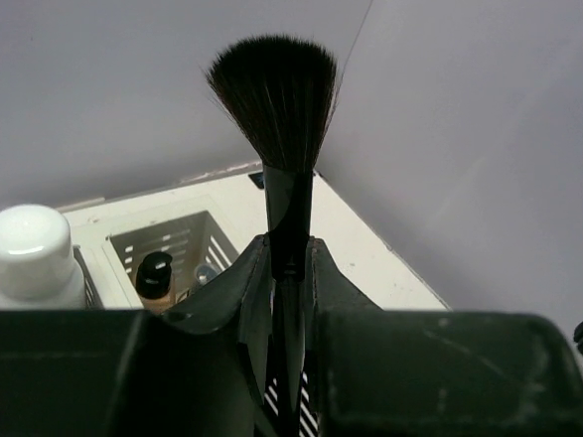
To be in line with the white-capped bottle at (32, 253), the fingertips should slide 4.6 inches to the left.
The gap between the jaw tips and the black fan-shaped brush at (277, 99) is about 2.4 inches.
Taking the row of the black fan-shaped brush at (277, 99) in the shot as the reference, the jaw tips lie below it.
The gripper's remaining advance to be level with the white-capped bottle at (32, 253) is 0.4 inches.
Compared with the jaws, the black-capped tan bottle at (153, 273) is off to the left.
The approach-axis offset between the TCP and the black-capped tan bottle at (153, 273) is 1.8 inches.
